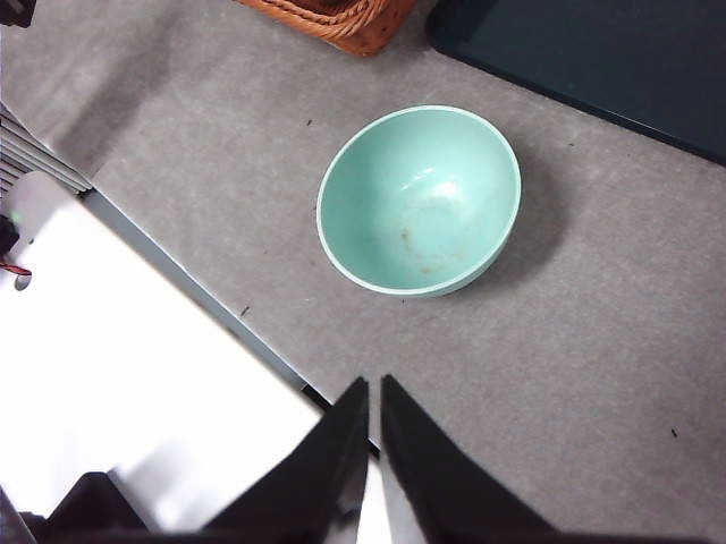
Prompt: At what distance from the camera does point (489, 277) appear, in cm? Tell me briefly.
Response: The distance between the lens and point (489, 277) is 32.2 centimetres.

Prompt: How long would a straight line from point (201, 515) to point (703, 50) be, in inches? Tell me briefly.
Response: The Euclidean distance from point (201, 515) to point (703, 50) measures 17.1 inches.

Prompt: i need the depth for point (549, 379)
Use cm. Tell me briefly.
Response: In this image, the depth of point (549, 379) is roughly 29.1 centimetres.

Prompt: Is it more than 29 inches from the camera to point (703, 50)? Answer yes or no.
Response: no

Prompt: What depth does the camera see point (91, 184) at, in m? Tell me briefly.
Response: Seen from the camera, point (91, 184) lies at a depth of 0.468 metres.

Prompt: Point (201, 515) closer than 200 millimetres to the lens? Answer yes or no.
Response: no

